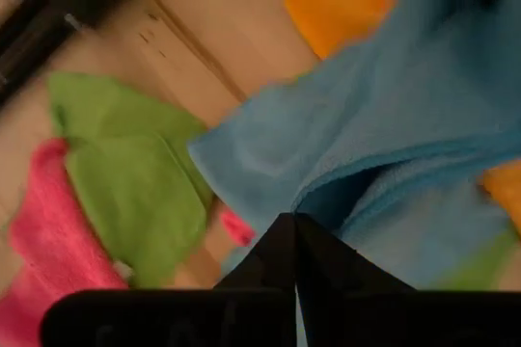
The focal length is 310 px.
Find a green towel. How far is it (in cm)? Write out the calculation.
Location: (144, 192)
Opposite edges: (117, 82), (171, 275)
Size in pixels = √((171 - 117)² + (275 - 82)²) = 200 px
True size ≈ 20.1 cm
Distance = focal length × true size / size in pixels = 310 × 20.1 / 200 = 31.2 cm
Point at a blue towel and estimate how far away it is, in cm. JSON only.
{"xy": [442, 99], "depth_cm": 14.8}
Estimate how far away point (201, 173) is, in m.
0.25
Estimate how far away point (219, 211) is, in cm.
28.6
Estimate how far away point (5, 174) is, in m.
0.36
